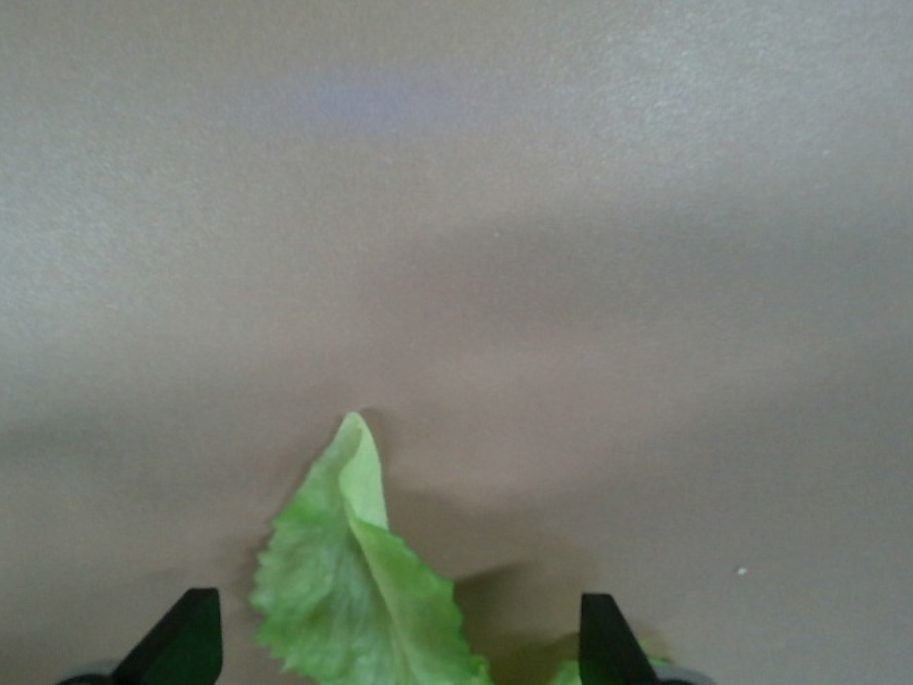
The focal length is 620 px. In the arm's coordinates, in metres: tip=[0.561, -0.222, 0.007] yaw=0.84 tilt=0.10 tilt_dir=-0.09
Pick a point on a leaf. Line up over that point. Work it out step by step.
Leaf: at (359, 617)
Where the gripper would land: (405, 606)
Offset right in the picture ≈ -0.013 m
Offset up in the picture ≈ -0.004 m
Picture right, in the arm's axes = (cos(yaw), sin(yaw)) = (cos(0.84), sin(0.84)) = (0.667, 0.745)
Picture up, in the arm's axes = (-sin(yaw), cos(yaw)) = (-0.745, 0.667)
Move = offset right × picture right + offset up × picture up = -0.013 × (0.667, 0.745) + (-0.004) × (-0.745, 0.667) = (-0.006, -0.012) m
Goal = tip + move = (0.561, -0.222) + (-0.006, -0.012) = (0.555, -0.234) m
Length of the move = √((-0.006)² + (-0.012)²) = 0.013 m
Already lined up (within 0.02 m)? 0.013 < 0.02, so yes
